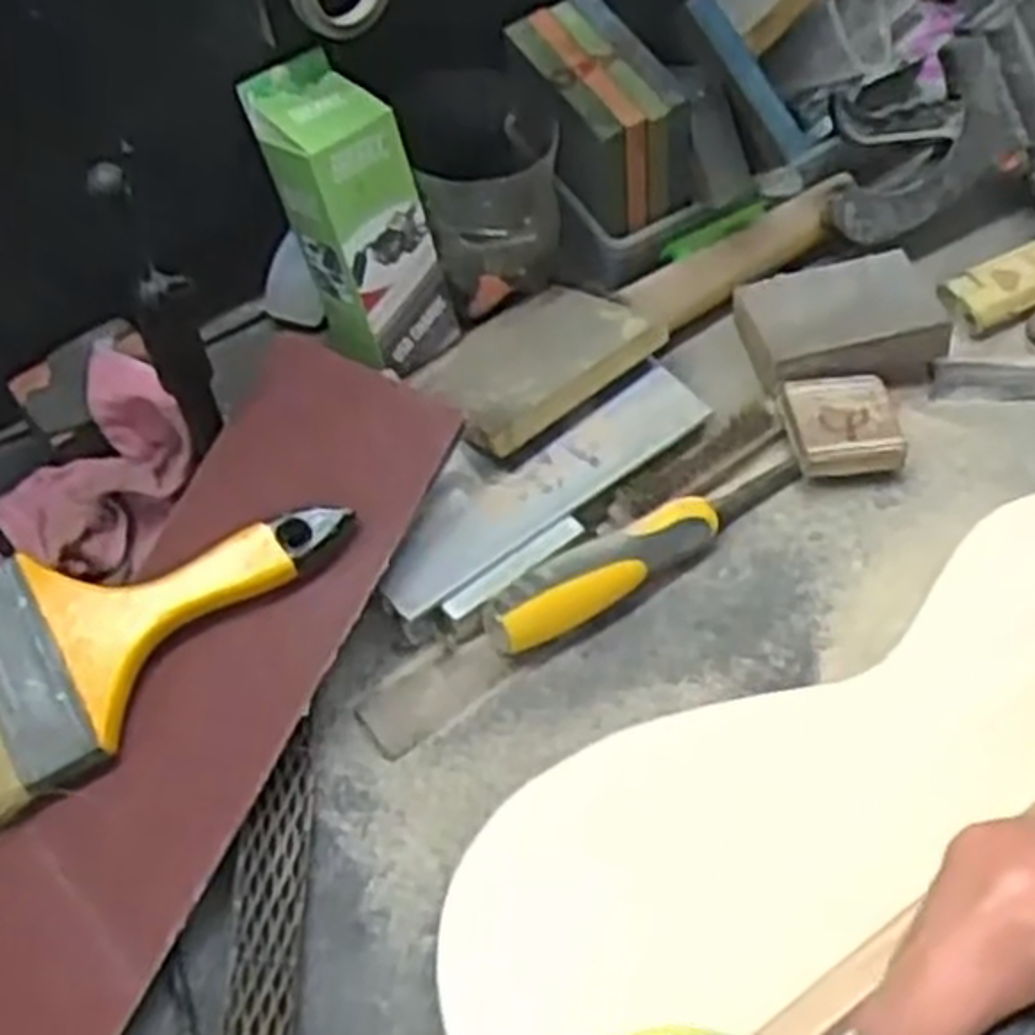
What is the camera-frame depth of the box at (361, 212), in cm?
63.3
